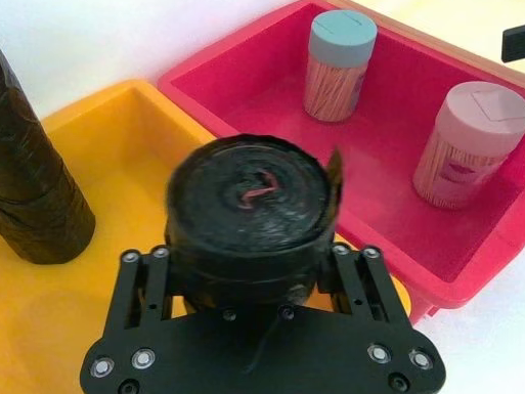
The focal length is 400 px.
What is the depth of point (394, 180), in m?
0.315
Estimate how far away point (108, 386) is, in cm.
9.7
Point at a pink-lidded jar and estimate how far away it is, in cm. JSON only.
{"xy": [485, 118], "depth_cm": 23.9}
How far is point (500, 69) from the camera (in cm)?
27.2
